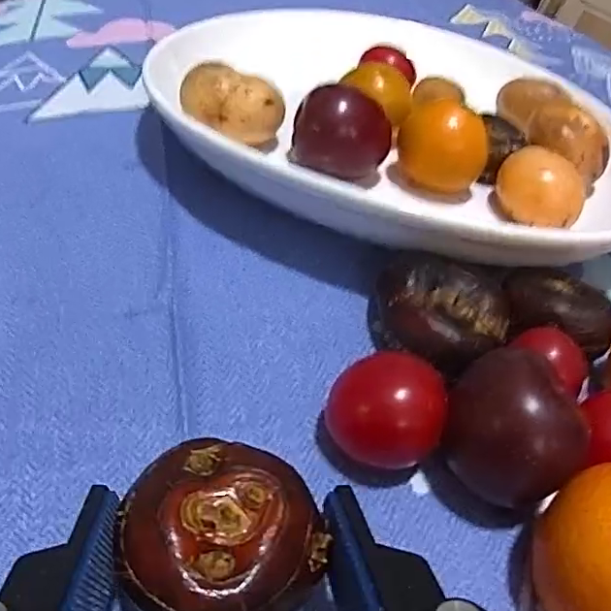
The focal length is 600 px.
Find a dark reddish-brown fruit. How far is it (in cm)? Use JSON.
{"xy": [225, 541], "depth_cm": 10.1}
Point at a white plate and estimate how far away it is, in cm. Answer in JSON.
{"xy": [301, 51], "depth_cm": 32.2}
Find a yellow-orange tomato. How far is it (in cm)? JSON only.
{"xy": [440, 147], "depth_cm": 21.0}
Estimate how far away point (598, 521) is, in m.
0.107
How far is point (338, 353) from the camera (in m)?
0.180
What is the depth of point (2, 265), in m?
0.202
